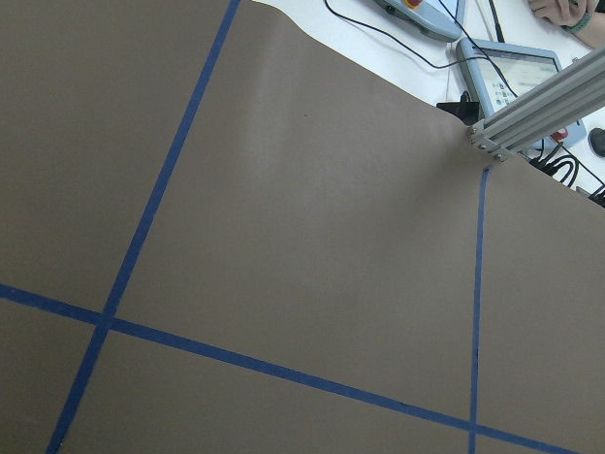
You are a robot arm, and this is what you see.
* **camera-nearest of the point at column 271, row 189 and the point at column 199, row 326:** the point at column 199, row 326
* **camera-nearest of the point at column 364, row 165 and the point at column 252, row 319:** the point at column 252, row 319
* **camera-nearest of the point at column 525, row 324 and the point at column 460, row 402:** the point at column 460, row 402
